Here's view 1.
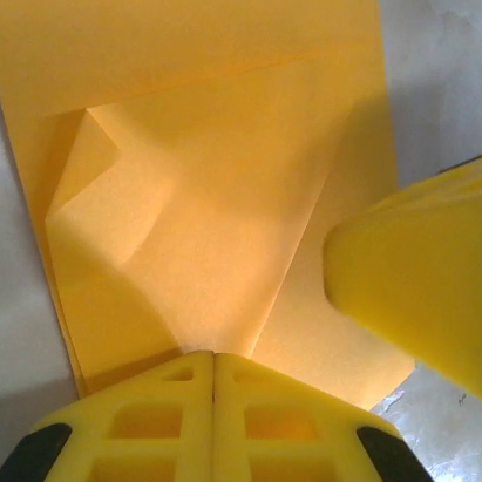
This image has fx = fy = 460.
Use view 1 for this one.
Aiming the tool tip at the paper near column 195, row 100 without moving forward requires 0.4 cm left and 5.2 cm up.
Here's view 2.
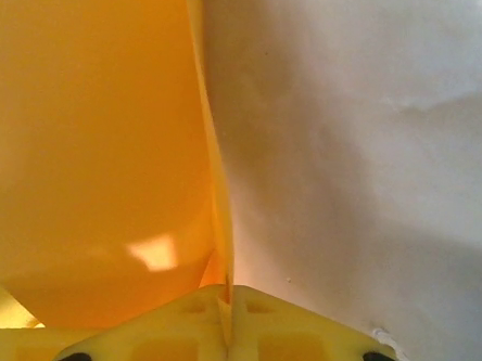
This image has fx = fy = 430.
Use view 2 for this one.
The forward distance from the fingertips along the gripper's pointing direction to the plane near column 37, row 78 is 0.9 cm.
